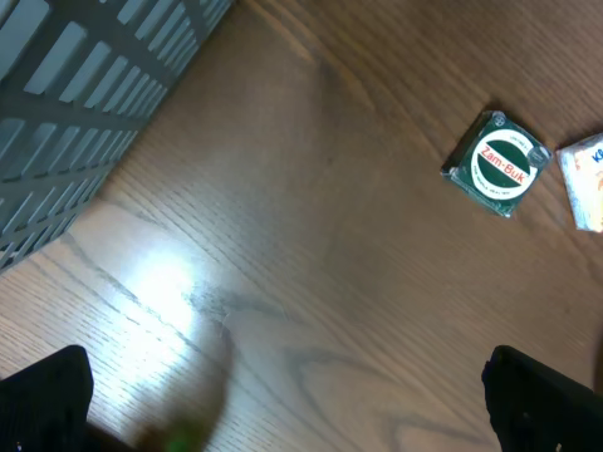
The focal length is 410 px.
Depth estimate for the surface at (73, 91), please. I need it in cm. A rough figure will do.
16
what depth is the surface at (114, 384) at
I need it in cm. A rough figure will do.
36
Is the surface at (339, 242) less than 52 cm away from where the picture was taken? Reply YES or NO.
YES
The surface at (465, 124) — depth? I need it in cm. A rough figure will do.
35
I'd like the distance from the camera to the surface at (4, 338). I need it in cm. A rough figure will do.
34
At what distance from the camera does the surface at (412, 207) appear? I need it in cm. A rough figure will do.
36
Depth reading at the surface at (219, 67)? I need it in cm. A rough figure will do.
33
